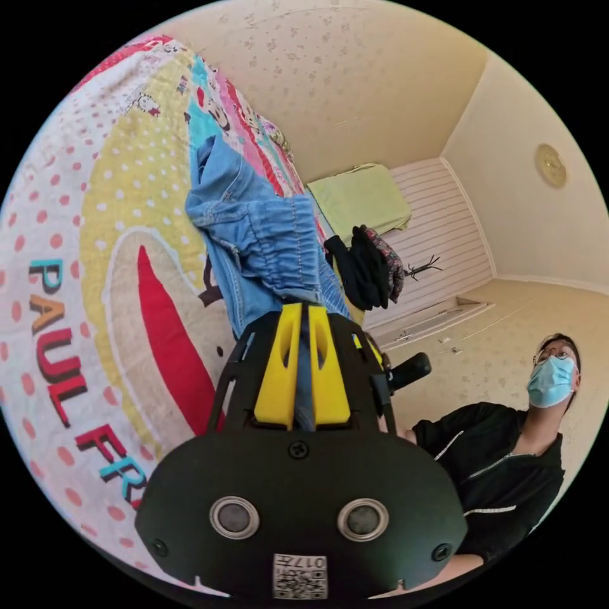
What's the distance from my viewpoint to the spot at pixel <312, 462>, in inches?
1.7 inches.

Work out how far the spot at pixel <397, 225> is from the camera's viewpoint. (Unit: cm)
256.9 centimeters.

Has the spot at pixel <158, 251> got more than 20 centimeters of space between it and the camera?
No.

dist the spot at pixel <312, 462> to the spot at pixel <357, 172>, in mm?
3398 millimeters.

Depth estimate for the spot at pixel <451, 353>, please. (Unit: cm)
141.6 centimeters.

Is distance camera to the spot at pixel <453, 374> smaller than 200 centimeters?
Yes.

